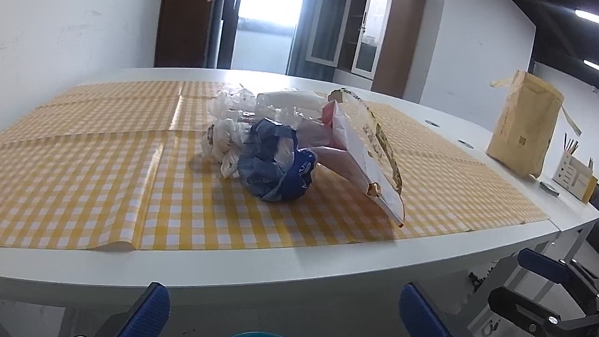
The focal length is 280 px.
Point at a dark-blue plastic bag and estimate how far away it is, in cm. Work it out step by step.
Position in the image: (274, 171)
Endpoints: (264, 200), (290, 127)
Apparent size = √((290 - 264)² + (200 - 127)²) = 77 px
Physical size ≈ 8.0 cm
Depth = focal length × physical size / apparent size = 280 × 8.0 / 77 = 29.1 cm
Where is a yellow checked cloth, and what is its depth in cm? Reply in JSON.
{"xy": [105, 164], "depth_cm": 30.4}
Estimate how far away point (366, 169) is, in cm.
25.8
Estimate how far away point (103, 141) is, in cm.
35.8
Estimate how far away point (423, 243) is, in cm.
28.3
